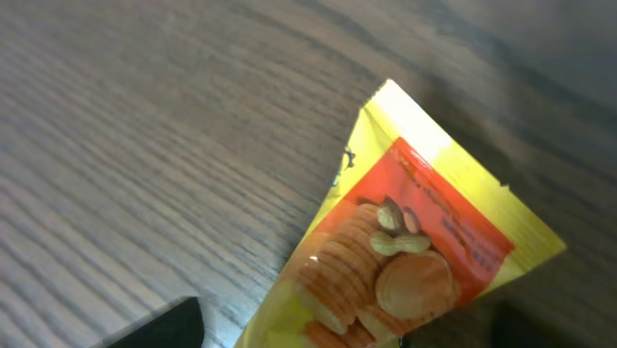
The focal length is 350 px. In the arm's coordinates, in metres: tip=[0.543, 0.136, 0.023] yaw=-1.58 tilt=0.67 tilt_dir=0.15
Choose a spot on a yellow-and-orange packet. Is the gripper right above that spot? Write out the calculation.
Yellow-and-orange packet: pixel (423, 235)
Spot straight below the gripper: (341, 316)
Gap right in the image ≈ 0.023 m
Gap up in the image ≈ 0.021 m
Image right, in the arm's axes = (cos(yaw), sin(yaw)) = (cos(-1.58), sin(-1.58)) = (-0.009, -1.000)
Image up, in the arm's axes = (-sin(yaw), cos(yaw)) = (1.000, -0.009)
Move = gap right × image right + gap up × image up = 0.023 × (-0.009, -1.000) + 0.021 × (1.000, -0.009) = (0.021, -0.023) m
New position = tip + move = (0.543, 0.136) + (0.021, -0.023) = (0.564, 0.113) m
Distance to move = √(0.021² + (-0.023)²) = 0.031 m
Lined up (within 0.02 m)? 0.031 ≥ 0.02, so no
